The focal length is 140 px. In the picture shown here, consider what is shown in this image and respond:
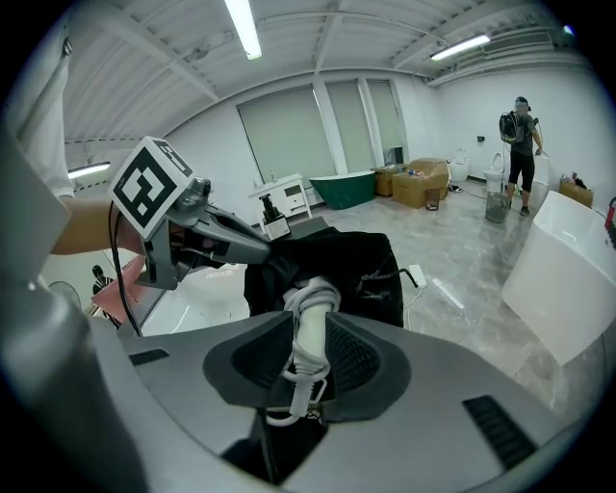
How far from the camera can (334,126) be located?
2478 millimetres

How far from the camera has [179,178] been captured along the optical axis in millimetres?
92

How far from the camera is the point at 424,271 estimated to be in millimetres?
1017

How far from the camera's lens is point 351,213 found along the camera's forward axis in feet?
7.789

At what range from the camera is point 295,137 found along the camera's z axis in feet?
8.523

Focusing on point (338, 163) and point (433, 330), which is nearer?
point (433, 330)

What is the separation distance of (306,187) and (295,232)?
2806 mm

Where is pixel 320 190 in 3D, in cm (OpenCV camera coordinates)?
(19.8, -92.2, 256.5)

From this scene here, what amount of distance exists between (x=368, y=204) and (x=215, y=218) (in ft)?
8.826

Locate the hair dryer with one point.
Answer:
[310, 298]

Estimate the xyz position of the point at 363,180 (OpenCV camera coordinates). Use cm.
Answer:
(95.5, -106.4, 238.1)

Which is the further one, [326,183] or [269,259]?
[326,183]

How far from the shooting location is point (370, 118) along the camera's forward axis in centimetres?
245.2

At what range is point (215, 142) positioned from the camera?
90.39 inches

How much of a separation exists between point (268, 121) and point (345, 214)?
2.401m

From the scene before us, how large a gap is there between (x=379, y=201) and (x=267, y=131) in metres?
2.599

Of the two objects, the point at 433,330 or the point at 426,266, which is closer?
the point at 433,330

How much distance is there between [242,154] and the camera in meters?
2.522
